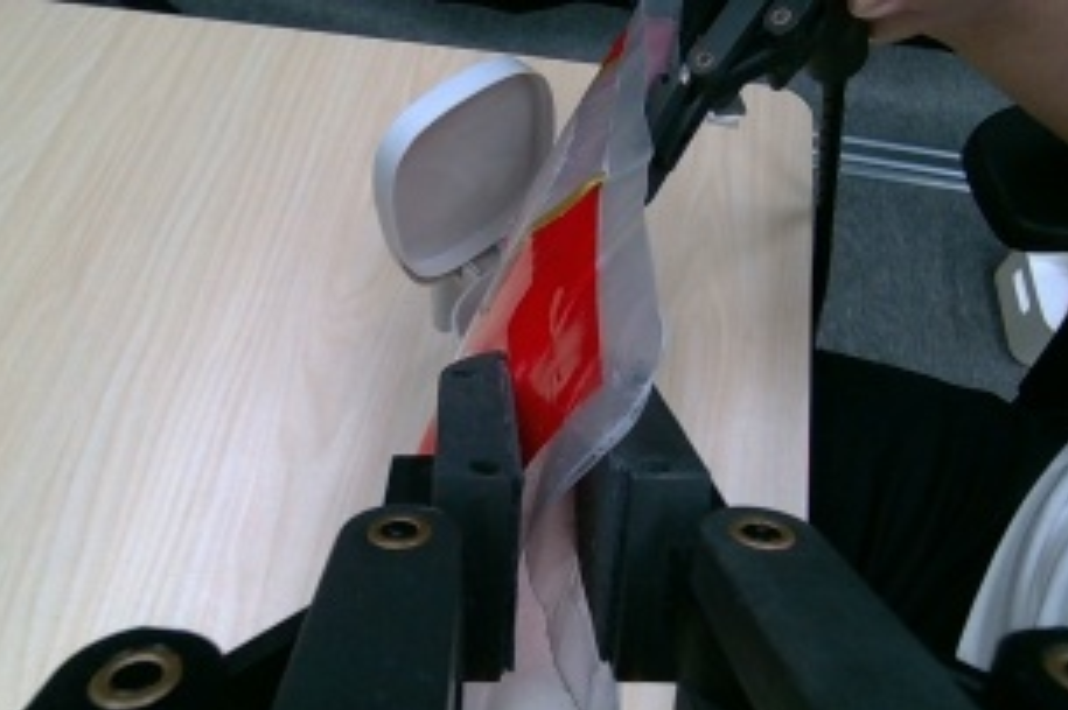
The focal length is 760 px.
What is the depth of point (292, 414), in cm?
39.5
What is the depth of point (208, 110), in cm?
49.0
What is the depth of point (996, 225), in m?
0.379
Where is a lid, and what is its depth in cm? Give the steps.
Position in the image: (467, 145)
Edges: (389, 239), (545, 83)
Apparent size = √((545 − 389)² + (239 − 83)²) = 221 px
Actual size ≈ 7.6 cm
Depth = focal length × actual size ÷ apparent size = 760 × 7.6 ÷ 221 = 26.1 cm
